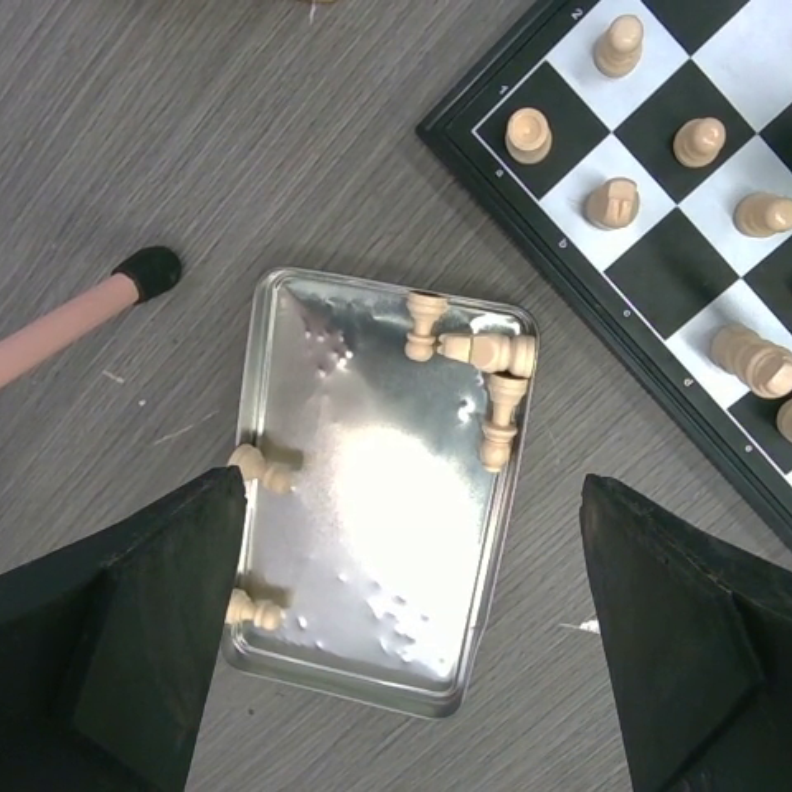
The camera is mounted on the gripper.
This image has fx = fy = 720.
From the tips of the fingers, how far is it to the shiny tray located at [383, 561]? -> 188 millimetres
